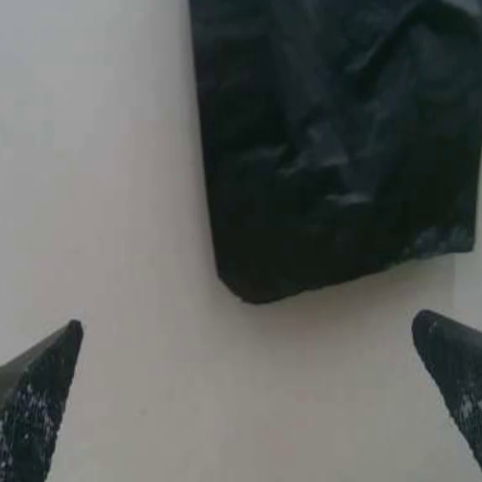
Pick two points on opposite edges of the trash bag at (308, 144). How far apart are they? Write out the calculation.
True span: about 28.9 cm
Opposite edges: (202, 144), (481, 144)
Span in the image = 481 - 202 = 279 px
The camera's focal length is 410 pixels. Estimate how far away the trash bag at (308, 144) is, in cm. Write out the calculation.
Depth = focal length * true span / span in the image = 410 * 28.9 / 279 = 42.5 cm
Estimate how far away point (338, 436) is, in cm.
51.8
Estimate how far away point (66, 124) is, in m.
0.417
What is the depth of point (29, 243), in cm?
43.7
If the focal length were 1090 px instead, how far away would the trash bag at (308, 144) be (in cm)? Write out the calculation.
Depth = focal length * true span / span in the image = 1090 * 28.9 / 279 = 112.9 cm
